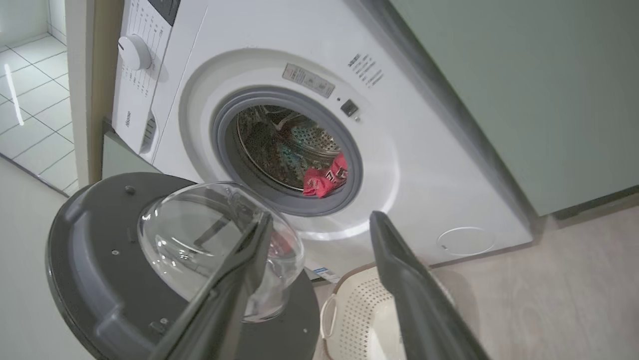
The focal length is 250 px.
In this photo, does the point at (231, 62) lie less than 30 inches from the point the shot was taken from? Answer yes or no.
yes
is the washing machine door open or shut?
the washing machine door is open.
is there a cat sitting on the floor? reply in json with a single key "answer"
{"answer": "no"}
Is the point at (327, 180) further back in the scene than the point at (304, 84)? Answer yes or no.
yes
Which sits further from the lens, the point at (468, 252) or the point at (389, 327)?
the point at (389, 327)
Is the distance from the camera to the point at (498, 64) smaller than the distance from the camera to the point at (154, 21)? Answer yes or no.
yes
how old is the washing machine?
can't tell from the photo
